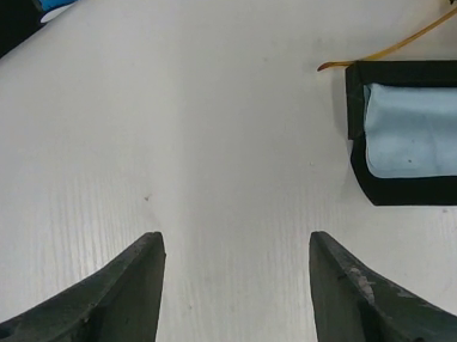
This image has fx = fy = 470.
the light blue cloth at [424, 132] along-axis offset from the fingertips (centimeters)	16.1
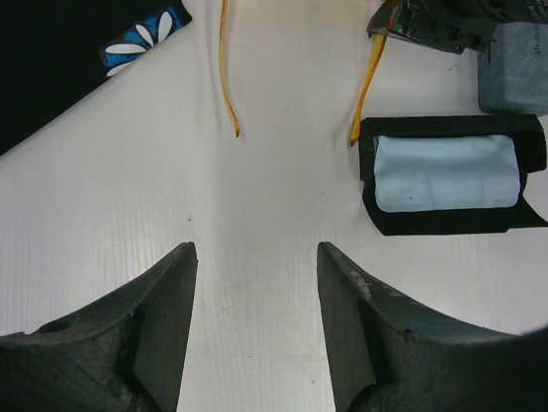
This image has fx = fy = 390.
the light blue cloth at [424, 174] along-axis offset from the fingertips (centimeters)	15.0
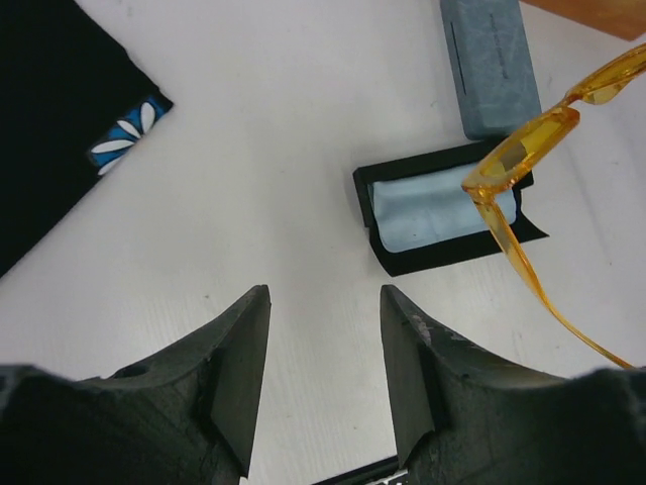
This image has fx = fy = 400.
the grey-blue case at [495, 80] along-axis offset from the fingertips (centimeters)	26.7
